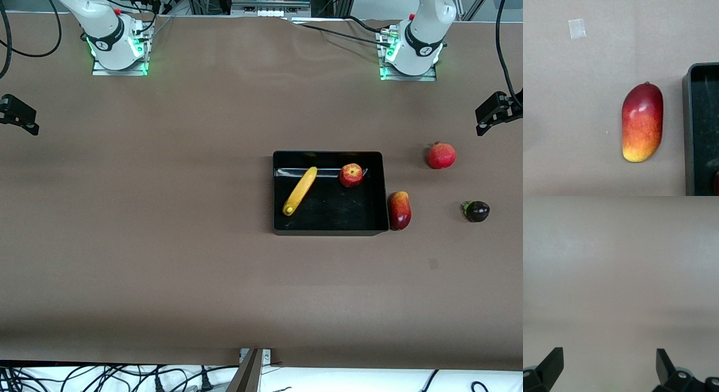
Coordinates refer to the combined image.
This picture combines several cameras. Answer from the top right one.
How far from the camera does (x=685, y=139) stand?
1.902ft

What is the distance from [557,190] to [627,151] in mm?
141

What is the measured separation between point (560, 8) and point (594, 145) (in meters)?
0.23

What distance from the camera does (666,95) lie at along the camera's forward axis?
595mm

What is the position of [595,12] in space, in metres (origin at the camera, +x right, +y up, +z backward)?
(-0.042, 0.135, -0.592)

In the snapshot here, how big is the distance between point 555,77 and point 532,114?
71 millimetres

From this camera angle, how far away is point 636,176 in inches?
23.46

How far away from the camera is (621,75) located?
0.59m

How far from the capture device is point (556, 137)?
593 millimetres

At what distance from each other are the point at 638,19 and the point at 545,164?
28.0 centimetres

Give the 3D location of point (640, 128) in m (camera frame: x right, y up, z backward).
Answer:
(0.028, -0.046, -0.539)

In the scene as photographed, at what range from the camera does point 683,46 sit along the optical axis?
0.59 m

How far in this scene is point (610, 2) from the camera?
59.3cm

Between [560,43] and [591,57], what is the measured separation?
5.5cm

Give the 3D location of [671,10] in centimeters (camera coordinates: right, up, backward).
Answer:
(7.9, 13.7, -59.4)

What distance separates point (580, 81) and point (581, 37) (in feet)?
0.23

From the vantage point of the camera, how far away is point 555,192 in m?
0.59

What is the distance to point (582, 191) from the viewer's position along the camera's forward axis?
0.59 m
